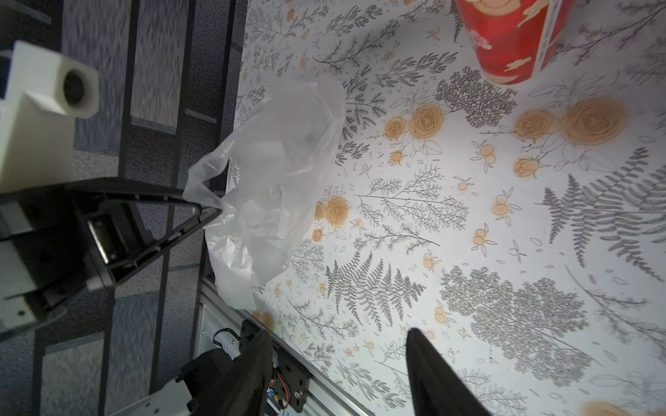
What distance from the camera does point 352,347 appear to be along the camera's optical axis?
34.7cm

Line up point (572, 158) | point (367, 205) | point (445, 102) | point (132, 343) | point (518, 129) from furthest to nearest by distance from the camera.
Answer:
point (132, 343)
point (367, 205)
point (445, 102)
point (518, 129)
point (572, 158)

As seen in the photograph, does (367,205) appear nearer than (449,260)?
No

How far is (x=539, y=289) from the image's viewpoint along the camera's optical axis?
0.225 metres

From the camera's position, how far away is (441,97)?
28.3 cm

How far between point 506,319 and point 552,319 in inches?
1.45

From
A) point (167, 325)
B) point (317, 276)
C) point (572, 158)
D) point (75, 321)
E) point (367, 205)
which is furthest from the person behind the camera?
point (167, 325)

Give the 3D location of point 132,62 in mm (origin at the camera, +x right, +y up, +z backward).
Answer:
(-395, 266, -451)

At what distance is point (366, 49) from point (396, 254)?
283 millimetres

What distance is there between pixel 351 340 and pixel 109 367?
567mm

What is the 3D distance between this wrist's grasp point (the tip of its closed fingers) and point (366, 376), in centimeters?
29.5

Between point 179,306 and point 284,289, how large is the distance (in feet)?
1.186

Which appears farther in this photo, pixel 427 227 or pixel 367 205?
pixel 367 205

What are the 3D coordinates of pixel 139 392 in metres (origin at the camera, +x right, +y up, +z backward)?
(-0.478, -0.413, -0.565)

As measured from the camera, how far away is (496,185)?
24.8 centimetres

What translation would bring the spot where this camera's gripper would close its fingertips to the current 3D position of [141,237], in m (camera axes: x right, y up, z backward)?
(-0.135, 0.033, -0.065)

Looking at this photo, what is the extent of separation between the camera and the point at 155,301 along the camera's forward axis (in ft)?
1.829

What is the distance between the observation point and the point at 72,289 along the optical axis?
0.450 ft

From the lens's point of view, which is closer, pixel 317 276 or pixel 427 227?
pixel 427 227

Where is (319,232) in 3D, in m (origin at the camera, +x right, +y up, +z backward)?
(-0.027, -0.035, -0.390)

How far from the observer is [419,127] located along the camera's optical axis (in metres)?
0.298

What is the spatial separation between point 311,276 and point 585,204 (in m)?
0.344

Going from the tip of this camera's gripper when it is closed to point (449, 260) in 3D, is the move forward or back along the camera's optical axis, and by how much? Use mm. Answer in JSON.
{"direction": "forward", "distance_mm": 178}

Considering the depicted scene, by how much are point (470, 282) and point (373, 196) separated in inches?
6.02

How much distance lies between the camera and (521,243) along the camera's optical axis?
0.235m

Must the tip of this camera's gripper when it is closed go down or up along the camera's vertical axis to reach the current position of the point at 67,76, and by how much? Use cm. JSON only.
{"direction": "up", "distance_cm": 12.4}

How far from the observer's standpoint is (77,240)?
0.469 feet
